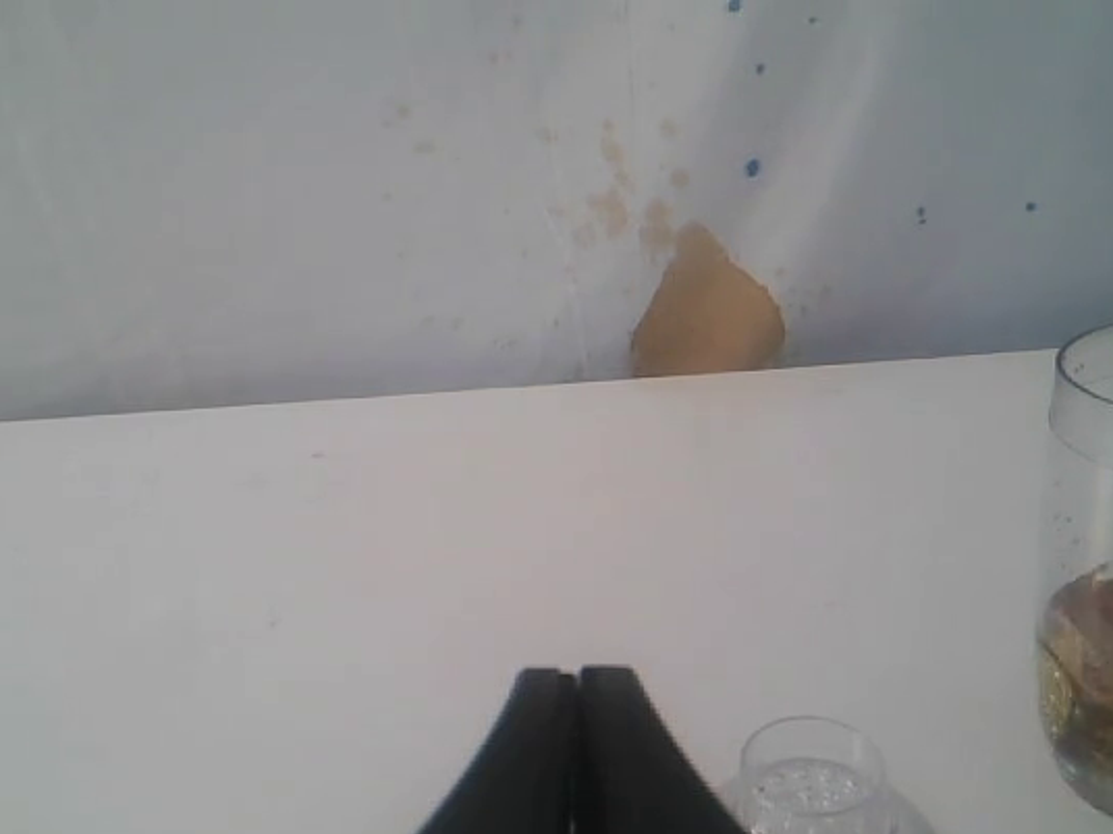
- How do the tan stain at column 707, row 312 and the cap at column 835, row 820 compare, which is closer to the camera? Answer in a sentence.
- The cap is nearer the lens.
- What's the as-the-crow-flies distance from the cap at column 835, row 820 to the tan stain at column 707, row 312? Round it. Tell me briefly.
- Estimated: 45 centimetres.
- What width must the gripper clear to close on the tan stain at column 707, row 312? Round it. Tell me briefly.
- Probably around 8 centimetres.
